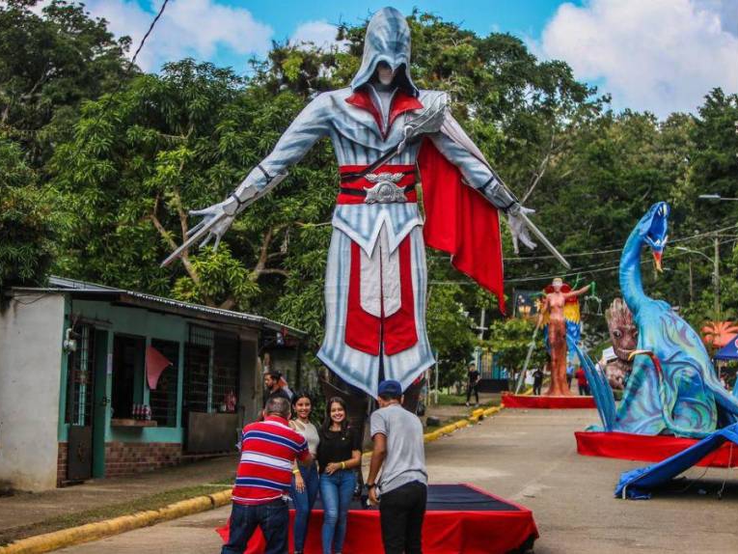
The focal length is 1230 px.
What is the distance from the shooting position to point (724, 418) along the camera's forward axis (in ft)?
67.0

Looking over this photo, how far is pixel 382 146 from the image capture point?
36.9ft

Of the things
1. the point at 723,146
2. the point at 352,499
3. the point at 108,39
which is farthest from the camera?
the point at 723,146

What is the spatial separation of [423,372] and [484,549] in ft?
5.49

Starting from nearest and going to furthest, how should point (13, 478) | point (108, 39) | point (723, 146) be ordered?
point (13, 478)
point (108, 39)
point (723, 146)

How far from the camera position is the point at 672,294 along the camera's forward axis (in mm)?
59226

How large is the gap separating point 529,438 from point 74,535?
1635cm

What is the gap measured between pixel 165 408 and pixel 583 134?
43.2 meters

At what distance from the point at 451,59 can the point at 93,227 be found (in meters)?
16.0

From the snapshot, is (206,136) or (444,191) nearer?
(444,191)

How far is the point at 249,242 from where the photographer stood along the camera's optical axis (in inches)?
921

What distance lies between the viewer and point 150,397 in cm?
2051

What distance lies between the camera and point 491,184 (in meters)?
11.7

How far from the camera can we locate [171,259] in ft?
37.5

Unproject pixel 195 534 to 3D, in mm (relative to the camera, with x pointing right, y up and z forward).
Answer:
(-1781, -2638, 12671)

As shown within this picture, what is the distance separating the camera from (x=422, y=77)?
1154 inches

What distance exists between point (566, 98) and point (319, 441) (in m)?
39.8

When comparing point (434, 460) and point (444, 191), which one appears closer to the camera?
point (444, 191)

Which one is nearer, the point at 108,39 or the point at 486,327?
the point at 108,39

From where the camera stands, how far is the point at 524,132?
147 feet

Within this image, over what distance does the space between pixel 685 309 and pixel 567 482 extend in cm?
3563

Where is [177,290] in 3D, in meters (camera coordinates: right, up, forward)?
(-3.55, -0.24, 22.95)

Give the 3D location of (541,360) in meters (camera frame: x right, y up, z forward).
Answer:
(6.19, -2.99, 44.17)
